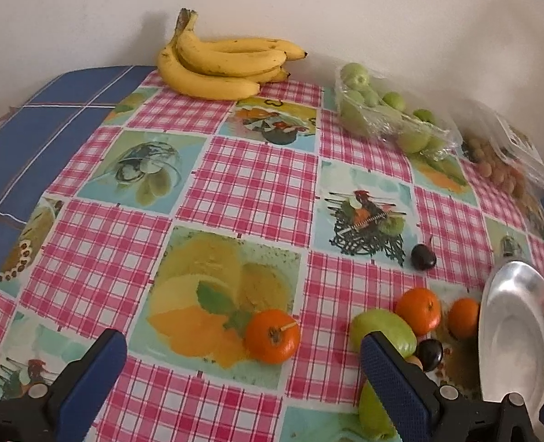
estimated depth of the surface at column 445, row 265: 26.1cm
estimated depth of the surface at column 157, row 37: 41.1cm
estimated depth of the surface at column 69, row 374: 6.0cm
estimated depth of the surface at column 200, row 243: 23.6cm
